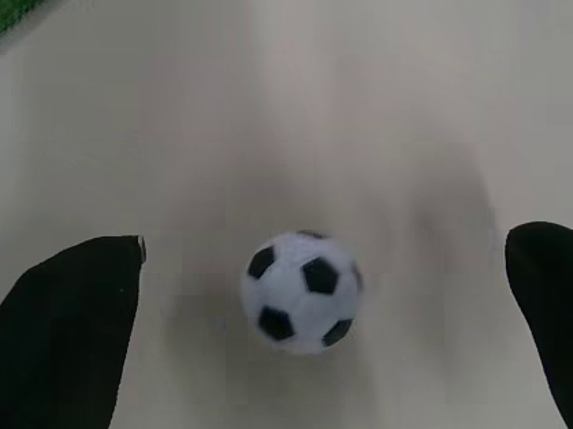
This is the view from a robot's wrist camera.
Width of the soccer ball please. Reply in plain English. It's about 0.023 metres across.
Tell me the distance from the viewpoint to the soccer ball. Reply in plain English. It's roughly 0.096 metres from the lens.
